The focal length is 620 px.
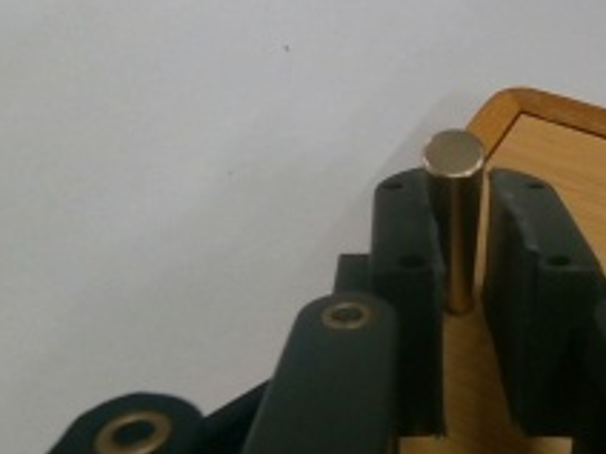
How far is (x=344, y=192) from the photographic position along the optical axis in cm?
14.4

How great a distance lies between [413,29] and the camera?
6.68 inches

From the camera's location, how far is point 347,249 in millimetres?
138

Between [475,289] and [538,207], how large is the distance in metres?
0.023

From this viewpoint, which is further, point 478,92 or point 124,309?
point 478,92

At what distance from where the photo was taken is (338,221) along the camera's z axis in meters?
0.141

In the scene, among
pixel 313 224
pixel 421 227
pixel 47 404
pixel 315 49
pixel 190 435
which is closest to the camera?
pixel 190 435

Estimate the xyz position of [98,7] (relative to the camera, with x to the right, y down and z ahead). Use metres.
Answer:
(-0.047, -0.052, 0.158)

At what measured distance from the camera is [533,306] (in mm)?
73

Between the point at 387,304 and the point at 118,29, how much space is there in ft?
0.369

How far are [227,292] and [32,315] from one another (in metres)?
0.035

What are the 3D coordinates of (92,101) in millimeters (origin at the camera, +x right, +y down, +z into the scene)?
(-44, -27, 146)

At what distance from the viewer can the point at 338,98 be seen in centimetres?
15.6

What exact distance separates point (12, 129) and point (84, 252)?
0.104 feet

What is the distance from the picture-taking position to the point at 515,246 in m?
0.080

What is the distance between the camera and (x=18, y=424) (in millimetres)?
116

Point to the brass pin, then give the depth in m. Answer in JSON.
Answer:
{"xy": [455, 218], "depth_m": 0.091}

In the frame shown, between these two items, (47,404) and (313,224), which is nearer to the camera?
(47,404)
